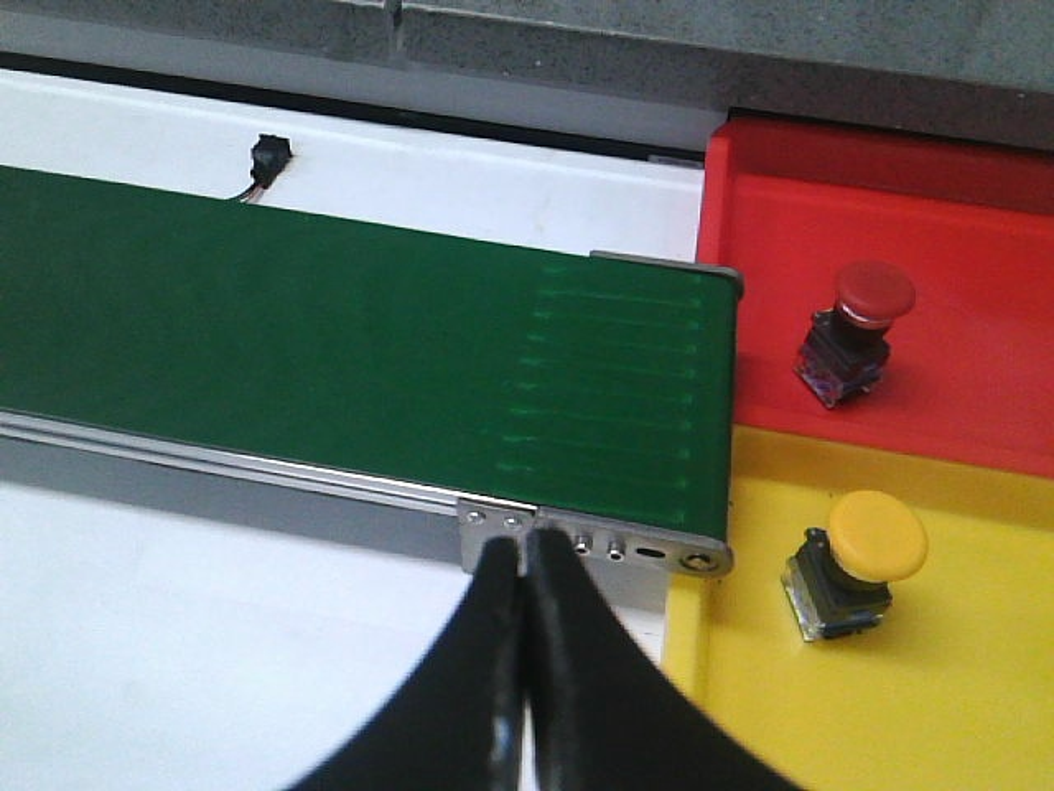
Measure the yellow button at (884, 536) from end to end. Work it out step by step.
Actual span ≈ 3.7 cm
Edges: (829, 536), (926, 536)
Span in the image = 926 - 829 = 97 px
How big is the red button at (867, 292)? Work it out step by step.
Actual span ≈ 3.6 cm
Edges: (837, 292), (914, 292)
Span in the image = 914 - 837 = 77 px
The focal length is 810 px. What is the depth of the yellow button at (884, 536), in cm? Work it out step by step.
Depth = focal length · actual span / span in the image = 810 · 3.7 / 97 = 30.9 cm
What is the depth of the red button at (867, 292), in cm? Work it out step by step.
Depth = focal length · actual span / span in the image = 810 · 3.6 / 77 = 37.9 cm
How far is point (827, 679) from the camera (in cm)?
35.7
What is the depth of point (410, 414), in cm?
35.6
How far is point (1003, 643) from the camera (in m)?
0.367
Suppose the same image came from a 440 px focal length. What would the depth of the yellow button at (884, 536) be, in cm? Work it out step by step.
Depth = focal length · actual span / span in the image = 440 · 3.7 / 97 = 16.8 cm
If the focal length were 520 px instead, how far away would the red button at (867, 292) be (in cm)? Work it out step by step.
Depth = focal length · actual span / span in the image = 520 · 3.6 / 77 = 24.3 cm
